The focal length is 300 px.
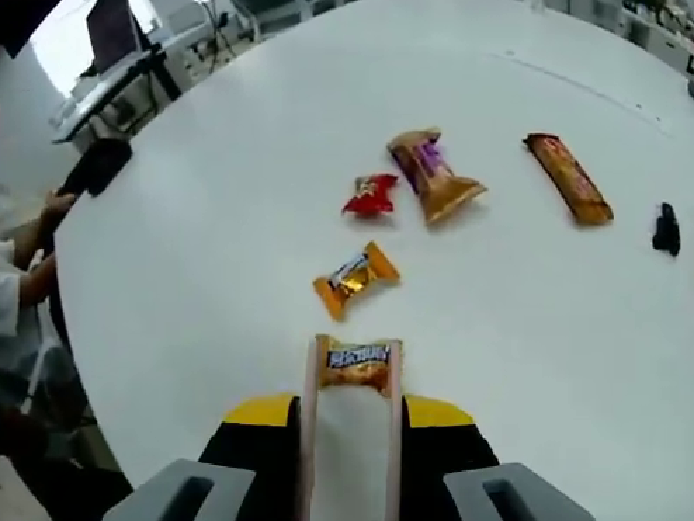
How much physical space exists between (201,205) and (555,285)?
0.27 metres

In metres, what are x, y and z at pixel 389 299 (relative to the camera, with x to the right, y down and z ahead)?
(0.023, 0.021, 0.156)

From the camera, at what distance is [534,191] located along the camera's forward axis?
170mm

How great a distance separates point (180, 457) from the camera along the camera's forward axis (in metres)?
0.13

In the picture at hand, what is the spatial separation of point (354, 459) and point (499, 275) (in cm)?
12.1

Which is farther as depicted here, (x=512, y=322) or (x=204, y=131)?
(x=204, y=131)

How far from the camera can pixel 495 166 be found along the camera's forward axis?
0.19 metres

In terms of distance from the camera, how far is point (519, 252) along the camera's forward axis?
152 mm

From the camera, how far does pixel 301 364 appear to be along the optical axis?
14.8 cm

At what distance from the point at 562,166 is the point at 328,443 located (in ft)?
0.74

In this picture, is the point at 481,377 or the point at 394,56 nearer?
the point at 481,377

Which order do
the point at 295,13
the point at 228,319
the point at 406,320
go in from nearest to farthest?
1. the point at 406,320
2. the point at 228,319
3. the point at 295,13

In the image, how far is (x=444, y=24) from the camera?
372 millimetres

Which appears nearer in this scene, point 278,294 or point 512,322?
point 512,322

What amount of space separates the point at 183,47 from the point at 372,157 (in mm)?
1982

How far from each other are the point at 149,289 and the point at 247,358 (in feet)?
0.38

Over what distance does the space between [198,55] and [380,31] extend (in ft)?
12.03

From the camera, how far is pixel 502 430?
109 mm

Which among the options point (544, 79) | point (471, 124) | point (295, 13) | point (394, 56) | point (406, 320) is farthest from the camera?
point (295, 13)

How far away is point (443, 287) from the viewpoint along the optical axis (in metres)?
0.15

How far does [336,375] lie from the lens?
0.441 feet

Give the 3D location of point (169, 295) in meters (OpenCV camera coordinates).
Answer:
(-0.131, 0.026, 0.191)

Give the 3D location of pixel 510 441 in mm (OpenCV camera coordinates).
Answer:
(77, 85, 105)
